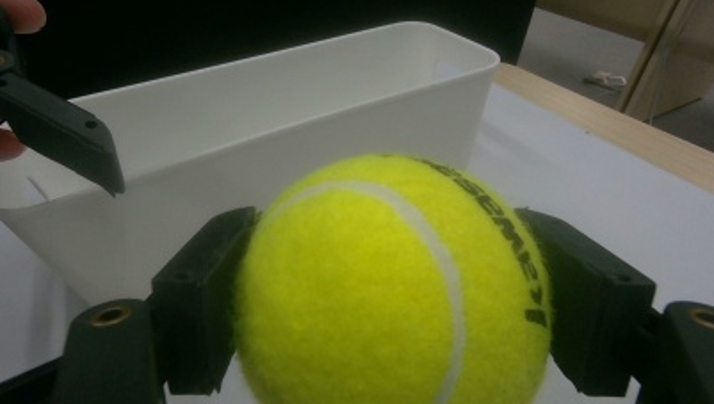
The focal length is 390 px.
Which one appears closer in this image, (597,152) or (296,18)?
(597,152)

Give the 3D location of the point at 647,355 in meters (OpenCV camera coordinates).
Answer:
(0.048, 0.025, 0.065)

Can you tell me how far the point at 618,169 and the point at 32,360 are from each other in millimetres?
416

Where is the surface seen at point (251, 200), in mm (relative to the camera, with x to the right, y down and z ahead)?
(-55, -1, 202)

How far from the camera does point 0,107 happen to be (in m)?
0.114

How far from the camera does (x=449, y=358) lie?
0.058 m

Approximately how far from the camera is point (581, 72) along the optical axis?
6.699ft

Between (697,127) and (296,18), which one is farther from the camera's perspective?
(697,127)

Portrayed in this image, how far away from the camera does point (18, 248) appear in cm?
25.9

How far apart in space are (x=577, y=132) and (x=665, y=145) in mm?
101

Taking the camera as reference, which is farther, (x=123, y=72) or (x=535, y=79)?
(x=123, y=72)

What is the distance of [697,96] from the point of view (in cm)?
176.9

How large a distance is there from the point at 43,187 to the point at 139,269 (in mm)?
84

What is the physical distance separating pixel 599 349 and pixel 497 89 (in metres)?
0.398

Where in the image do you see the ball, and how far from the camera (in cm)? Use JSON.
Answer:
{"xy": [390, 292], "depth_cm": 5.8}

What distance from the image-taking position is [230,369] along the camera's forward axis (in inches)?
7.70

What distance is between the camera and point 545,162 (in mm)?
322

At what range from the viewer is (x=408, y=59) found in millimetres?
310
